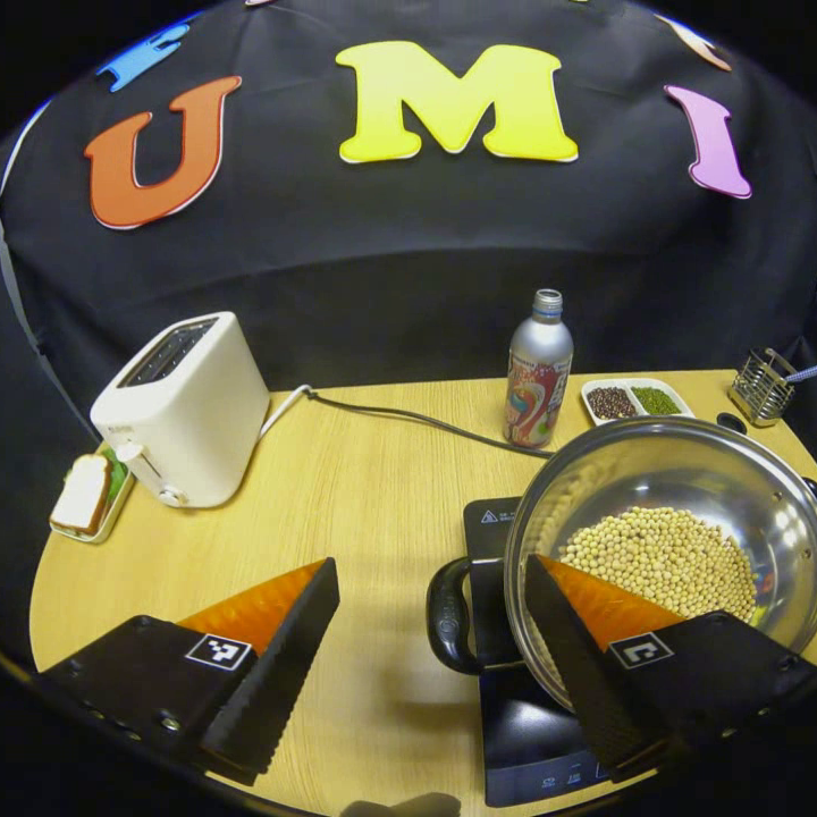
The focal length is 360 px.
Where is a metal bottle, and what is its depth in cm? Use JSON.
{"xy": [538, 369], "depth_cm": 30.9}
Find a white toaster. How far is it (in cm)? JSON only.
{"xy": [185, 409], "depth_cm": 26.8}
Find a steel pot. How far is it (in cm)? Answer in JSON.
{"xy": [680, 465], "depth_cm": 23.9}
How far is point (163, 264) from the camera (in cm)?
40.1
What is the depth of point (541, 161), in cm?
38.5
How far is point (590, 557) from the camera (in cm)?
22.1
